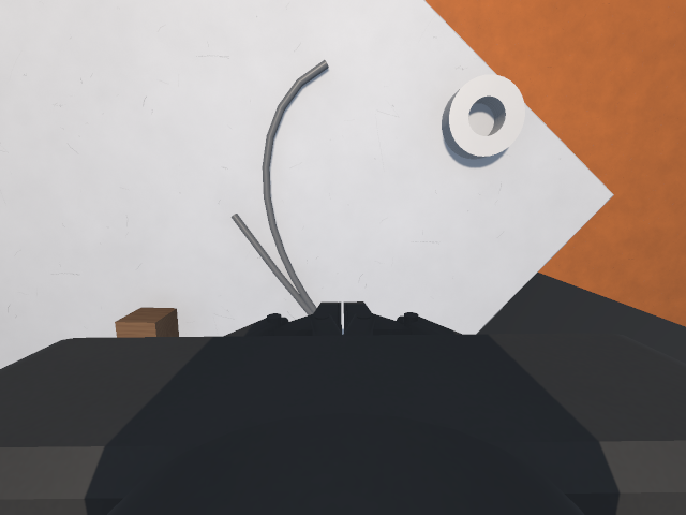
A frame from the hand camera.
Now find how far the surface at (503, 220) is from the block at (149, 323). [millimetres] 348 millimeters
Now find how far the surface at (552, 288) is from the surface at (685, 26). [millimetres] 857 millimeters
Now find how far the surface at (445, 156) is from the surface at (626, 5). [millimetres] 1038 millimeters
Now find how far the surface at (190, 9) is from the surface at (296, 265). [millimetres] 239 millimeters
